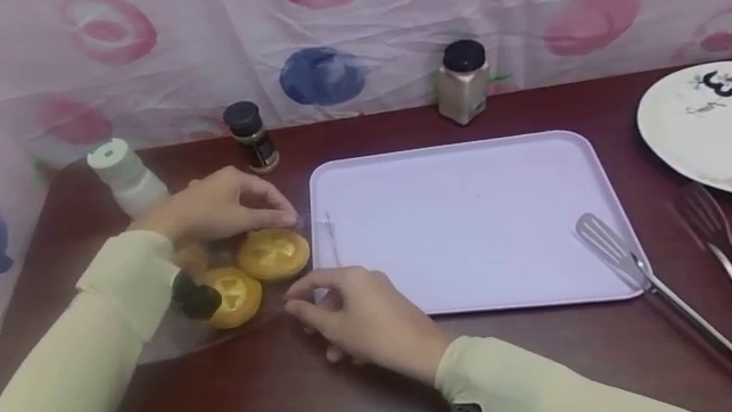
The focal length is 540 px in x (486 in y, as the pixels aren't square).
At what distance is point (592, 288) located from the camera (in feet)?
1.718

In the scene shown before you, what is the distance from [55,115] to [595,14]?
63.2 centimetres

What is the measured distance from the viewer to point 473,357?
382 mm

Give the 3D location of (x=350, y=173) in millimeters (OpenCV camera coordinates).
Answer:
(-19, -41, 624)

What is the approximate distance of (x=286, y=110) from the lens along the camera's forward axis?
670 mm

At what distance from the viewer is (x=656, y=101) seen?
2.069 ft

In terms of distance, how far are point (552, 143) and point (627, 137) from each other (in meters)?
0.123

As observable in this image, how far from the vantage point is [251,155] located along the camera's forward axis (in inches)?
24.97

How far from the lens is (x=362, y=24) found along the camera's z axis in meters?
0.570

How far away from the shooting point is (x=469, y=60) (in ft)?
1.976

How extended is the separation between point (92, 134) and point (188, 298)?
0.365 meters

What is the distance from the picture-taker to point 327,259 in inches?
22.28

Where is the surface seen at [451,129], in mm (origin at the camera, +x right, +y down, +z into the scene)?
(112, -114, 750)

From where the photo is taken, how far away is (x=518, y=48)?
63.1cm

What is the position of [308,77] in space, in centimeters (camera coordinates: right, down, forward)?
(-6.7, -16.6, 62.4)

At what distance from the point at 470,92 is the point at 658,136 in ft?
0.631
